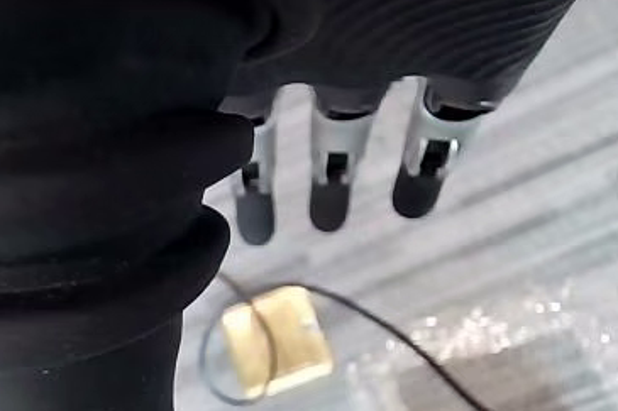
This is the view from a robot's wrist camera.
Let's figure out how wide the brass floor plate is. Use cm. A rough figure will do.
11

